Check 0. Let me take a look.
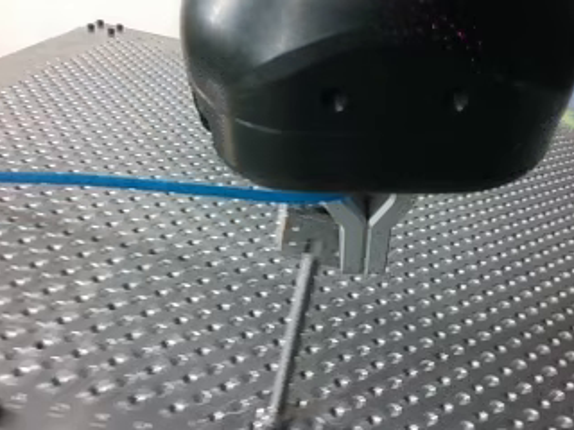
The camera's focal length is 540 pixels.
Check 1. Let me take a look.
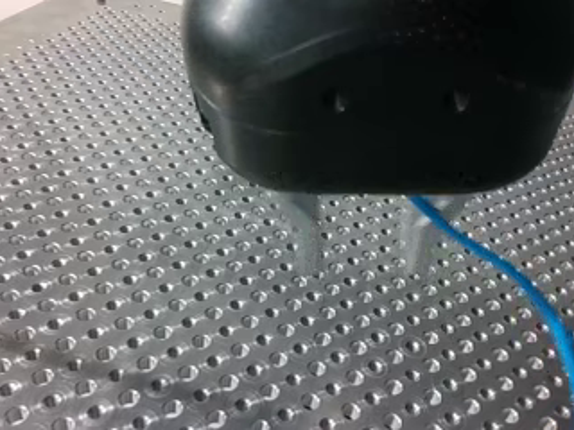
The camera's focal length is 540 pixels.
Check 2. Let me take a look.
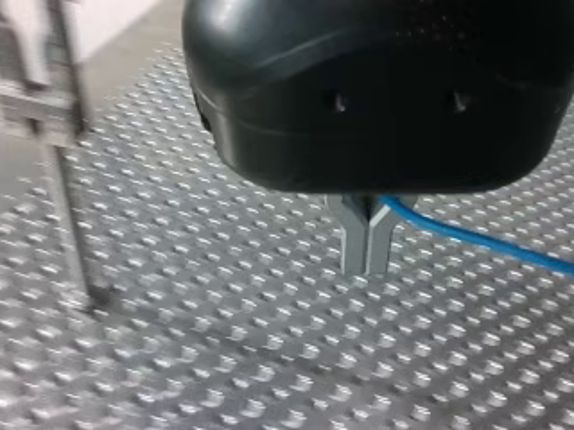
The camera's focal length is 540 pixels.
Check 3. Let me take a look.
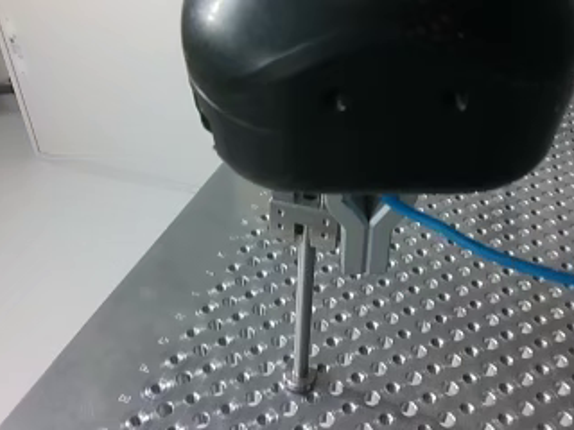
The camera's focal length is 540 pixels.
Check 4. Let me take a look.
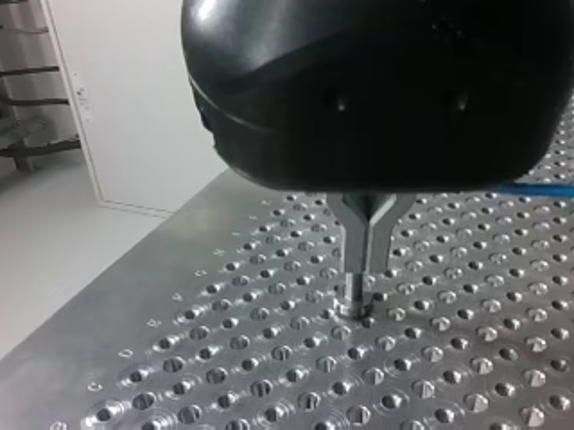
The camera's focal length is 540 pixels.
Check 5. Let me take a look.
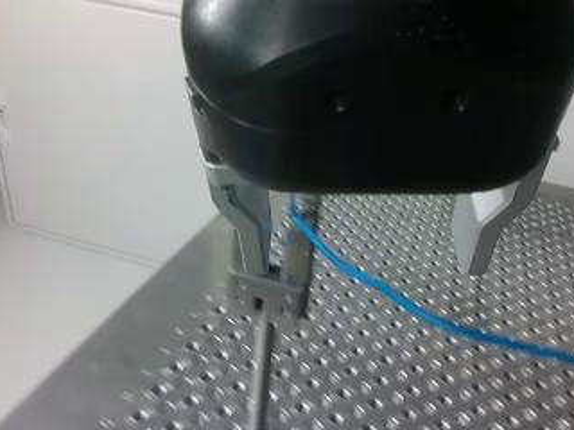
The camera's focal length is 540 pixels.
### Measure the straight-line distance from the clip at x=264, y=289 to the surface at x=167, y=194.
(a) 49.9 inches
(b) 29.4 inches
(a) 49.9 inches

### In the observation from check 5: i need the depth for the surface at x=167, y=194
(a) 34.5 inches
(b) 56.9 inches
(b) 56.9 inches

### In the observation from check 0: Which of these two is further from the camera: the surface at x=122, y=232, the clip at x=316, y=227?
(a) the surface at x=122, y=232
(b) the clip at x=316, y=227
(a) the surface at x=122, y=232

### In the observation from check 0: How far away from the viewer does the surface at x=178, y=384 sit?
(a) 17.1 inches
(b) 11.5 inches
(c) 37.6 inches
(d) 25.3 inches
(b) 11.5 inches

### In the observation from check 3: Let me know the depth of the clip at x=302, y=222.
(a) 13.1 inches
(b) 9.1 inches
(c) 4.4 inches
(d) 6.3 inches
(b) 9.1 inches

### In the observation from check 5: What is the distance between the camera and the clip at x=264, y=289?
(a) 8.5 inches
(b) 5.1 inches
(a) 8.5 inches

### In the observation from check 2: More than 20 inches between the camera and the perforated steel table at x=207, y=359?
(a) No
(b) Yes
(a) No

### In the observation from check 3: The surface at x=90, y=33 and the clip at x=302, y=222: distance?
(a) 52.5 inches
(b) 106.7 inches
(a) 52.5 inches

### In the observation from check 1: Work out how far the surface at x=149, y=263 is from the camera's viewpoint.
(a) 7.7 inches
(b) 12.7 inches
(b) 12.7 inches

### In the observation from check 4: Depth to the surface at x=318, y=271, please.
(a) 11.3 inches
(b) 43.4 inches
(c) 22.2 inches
(a) 11.3 inches

